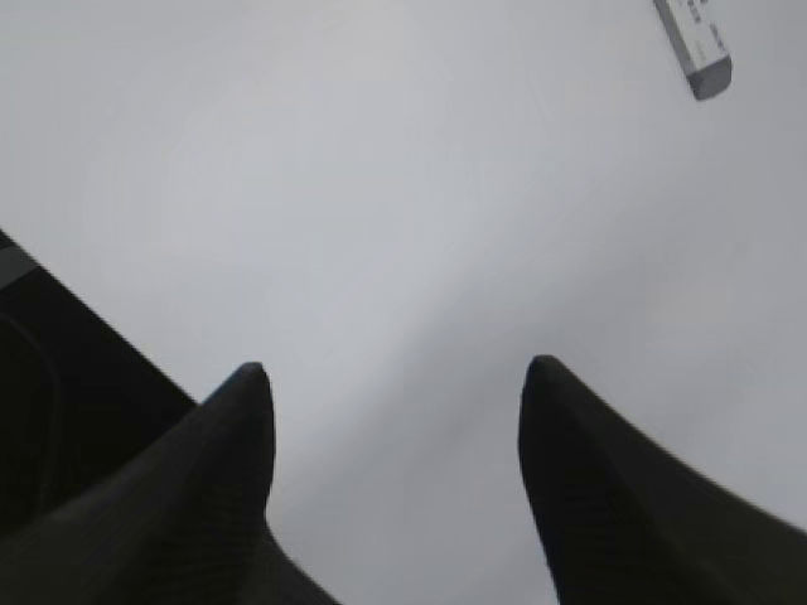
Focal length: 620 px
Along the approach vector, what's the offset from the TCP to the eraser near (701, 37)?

roughly 16.9 centimetres

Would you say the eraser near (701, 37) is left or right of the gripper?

right

